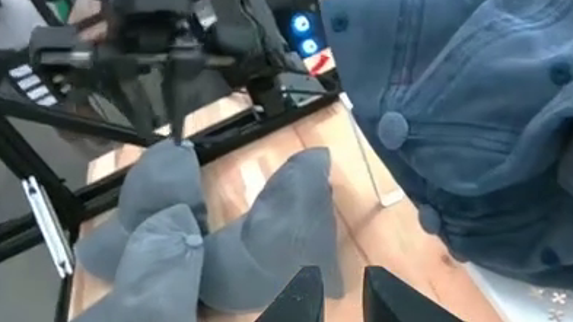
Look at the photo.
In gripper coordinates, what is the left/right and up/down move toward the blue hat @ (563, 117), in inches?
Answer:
Move the gripper 2.9 inches to the right and 1.2 inches up.
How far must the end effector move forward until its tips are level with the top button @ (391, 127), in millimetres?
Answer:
Approx. 125 millimetres.
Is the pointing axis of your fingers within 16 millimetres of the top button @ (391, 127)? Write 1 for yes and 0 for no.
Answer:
0
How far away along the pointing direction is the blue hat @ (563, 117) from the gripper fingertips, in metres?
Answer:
0.057 metres from the fingertips.
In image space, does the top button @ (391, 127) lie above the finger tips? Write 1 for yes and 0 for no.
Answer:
1.
